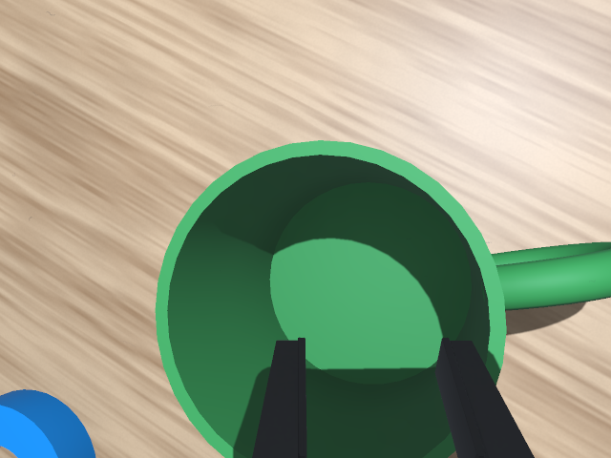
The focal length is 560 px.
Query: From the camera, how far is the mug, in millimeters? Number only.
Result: 192
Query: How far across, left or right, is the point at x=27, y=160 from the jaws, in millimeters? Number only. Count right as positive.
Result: -122
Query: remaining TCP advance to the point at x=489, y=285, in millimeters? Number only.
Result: 23
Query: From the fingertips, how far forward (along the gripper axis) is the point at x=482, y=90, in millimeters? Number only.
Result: 118
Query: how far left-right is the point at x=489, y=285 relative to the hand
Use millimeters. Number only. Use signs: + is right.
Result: 26
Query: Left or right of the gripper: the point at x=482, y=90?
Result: right
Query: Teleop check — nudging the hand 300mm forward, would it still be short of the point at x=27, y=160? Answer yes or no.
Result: No
